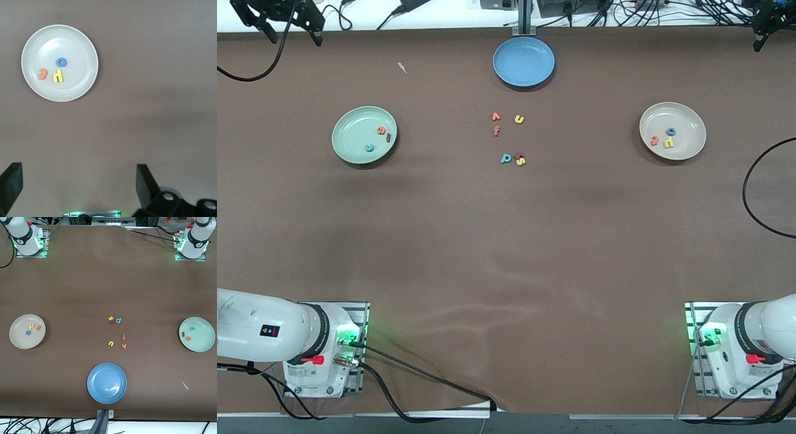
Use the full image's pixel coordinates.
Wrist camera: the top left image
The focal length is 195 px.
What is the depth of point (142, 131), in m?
0.583
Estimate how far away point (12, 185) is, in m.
0.131
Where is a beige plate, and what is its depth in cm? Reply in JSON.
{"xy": [75, 52], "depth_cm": 51.6}
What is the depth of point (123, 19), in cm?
50.5
